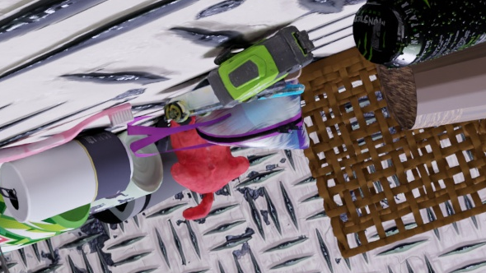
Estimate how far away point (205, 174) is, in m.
0.801
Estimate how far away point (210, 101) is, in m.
0.599
